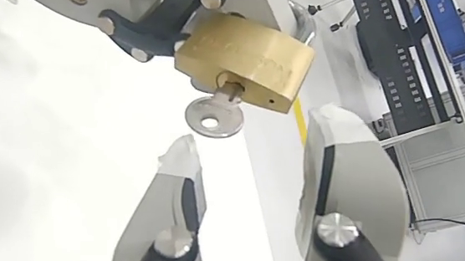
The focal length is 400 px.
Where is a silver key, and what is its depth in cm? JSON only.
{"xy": [212, 117], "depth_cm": 15.7}
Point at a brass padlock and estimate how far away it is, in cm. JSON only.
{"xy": [247, 64], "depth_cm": 15.1}
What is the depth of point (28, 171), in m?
0.31
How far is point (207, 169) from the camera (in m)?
0.47
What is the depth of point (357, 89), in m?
3.24
